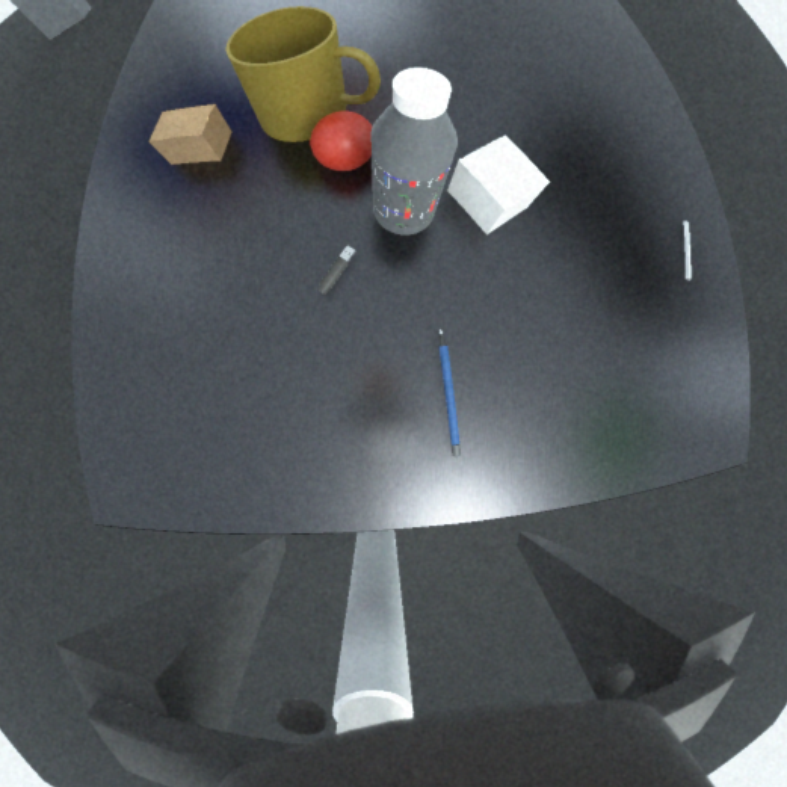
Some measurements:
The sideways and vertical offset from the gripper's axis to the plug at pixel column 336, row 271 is 4.1 centimetres to the left and 13.8 centimetres up.
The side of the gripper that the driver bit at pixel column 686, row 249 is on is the right.
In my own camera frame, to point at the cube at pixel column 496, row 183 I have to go up.
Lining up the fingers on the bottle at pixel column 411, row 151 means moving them 1.2 centimetres to the right and 18.4 centimetres up.
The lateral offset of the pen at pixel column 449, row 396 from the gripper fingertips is 5.2 centimetres to the right.
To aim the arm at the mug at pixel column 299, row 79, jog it 6.8 centimetres to the left and 29.0 centimetres up.
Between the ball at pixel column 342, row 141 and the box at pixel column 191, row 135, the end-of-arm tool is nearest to the ball.
